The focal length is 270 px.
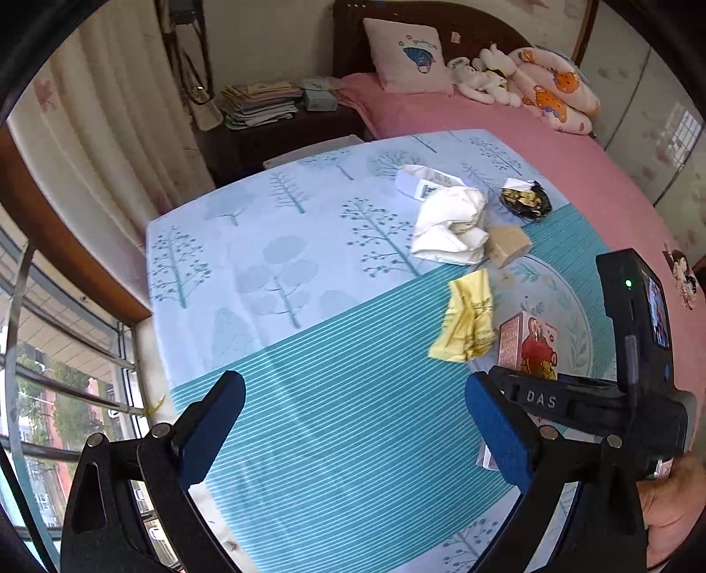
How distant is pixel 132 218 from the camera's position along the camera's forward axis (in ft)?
1.08

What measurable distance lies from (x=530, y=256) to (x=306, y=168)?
1.054 feet

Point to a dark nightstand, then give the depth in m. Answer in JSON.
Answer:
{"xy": [265, 132], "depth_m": 0.739}

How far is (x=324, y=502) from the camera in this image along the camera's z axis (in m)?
0.17

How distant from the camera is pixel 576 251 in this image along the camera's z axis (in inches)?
12.15

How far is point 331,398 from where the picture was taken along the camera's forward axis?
0.687 ft

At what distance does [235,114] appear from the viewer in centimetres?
70.2

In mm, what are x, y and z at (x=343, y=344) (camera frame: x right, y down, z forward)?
(-7, 40, 231)

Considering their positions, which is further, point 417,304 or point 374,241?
point 374,241

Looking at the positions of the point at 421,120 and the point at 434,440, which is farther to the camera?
the point at 421,120

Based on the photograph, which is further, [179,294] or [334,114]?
[334,114]

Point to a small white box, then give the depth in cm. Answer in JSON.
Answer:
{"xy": [424, 181], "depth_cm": 29.2}

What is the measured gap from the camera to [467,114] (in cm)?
78.4

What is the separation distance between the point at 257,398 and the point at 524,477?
0.657 feet

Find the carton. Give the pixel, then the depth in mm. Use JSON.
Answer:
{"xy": [527, 340], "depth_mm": 193}

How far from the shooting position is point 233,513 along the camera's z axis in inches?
6.09

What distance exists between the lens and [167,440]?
0.06m

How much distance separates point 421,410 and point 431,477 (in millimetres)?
60

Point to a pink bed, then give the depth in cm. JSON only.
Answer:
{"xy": [486, 124], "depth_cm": 76.6}

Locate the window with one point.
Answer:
(53,375)

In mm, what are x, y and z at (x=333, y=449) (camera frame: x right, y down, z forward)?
(-14, 119, 190)

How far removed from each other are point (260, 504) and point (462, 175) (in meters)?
0.47

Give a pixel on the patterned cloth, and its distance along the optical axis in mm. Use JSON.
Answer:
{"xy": [287, 265], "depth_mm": 266}
